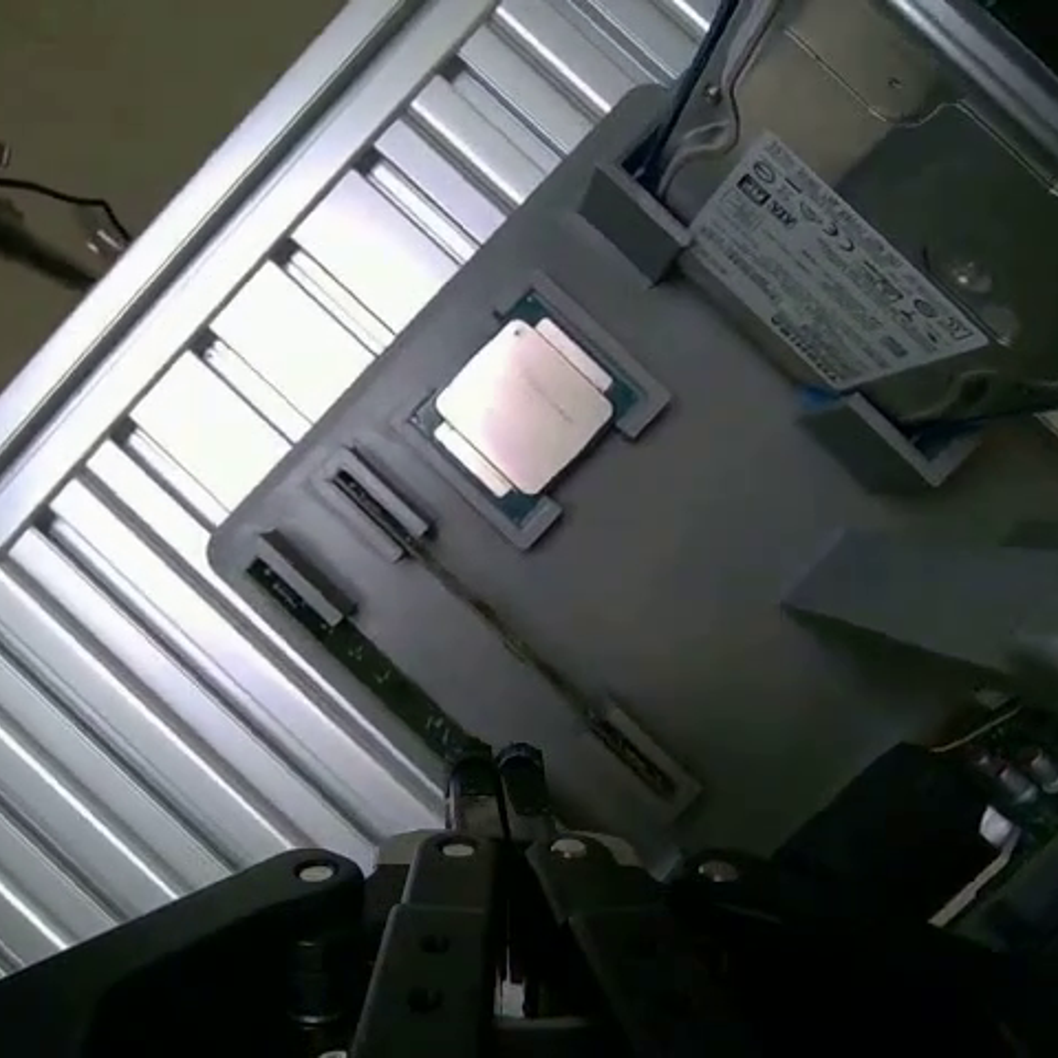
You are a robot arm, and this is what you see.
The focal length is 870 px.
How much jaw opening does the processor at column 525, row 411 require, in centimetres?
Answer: 4.4cm
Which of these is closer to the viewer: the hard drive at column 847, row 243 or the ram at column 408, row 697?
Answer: The hard drive
